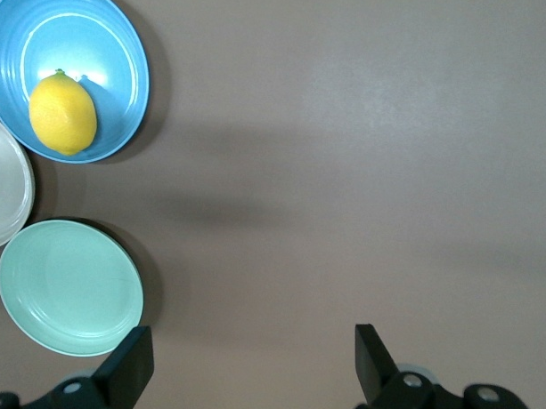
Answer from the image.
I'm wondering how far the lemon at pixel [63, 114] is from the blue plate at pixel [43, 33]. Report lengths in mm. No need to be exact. 117mm
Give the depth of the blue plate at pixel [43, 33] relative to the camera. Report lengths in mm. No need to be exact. 397mm
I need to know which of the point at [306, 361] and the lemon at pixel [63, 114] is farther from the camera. The point at [306, 361]
